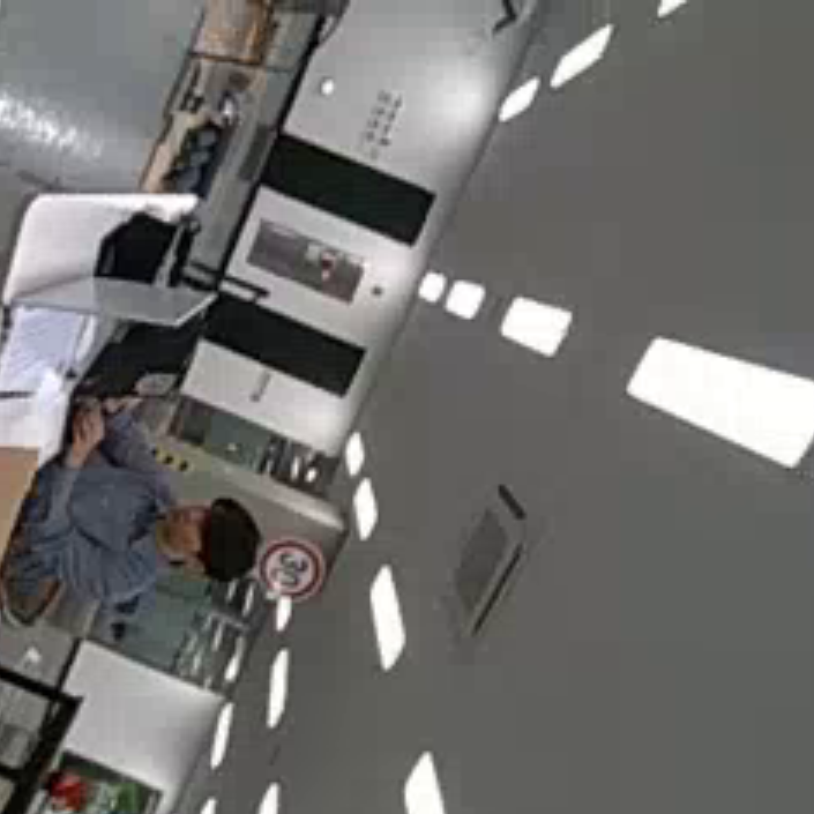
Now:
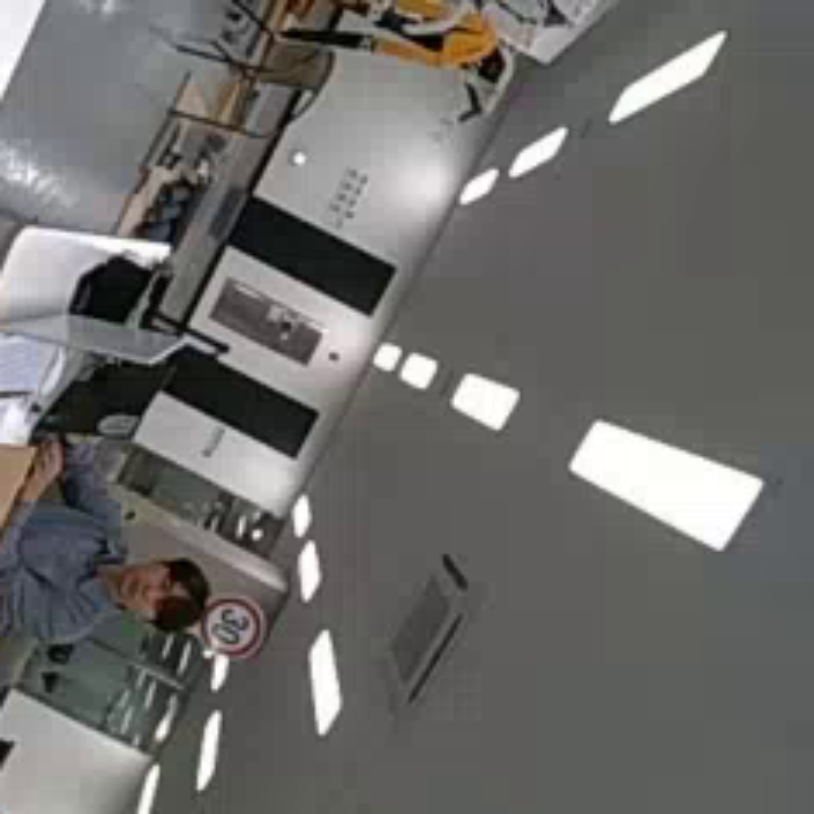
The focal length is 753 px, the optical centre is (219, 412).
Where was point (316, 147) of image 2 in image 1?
[345, 73]
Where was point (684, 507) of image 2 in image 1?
[750, 424]
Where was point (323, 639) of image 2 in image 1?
[384, 575]
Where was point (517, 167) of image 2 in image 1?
[559, 76]
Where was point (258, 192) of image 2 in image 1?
[286, 128]
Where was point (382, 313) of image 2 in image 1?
[425, 242]
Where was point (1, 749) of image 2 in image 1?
[71, 705]
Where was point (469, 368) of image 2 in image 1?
[518, 292]
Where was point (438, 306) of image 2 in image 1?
[480, 232]
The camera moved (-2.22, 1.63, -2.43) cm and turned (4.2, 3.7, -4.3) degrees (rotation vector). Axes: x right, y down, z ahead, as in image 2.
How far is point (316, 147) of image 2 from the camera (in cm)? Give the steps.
Match in image 1: (345, 73)
Lens distortion: small
With the camera's turn undone = (345, 73) rotated by (-4.2, -3.7, 4.3) degrees = (315, 148)
Parallax in x = 315 - 316 = -1 px, too small to triangulate
Depth by eye ≈ 1002.9 cm
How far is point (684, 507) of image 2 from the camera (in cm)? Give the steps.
Match in image 1: (750, 424)
Lens distortion: small
With the camera's turn undone = (750, 424) rotated by (-4.2, -3.7, 4.3) degrees = (679, 514)
Parallax in y = 514 - 507 = 7 px, too small to triangulate
Depth by eye ≈ 263.7 cm
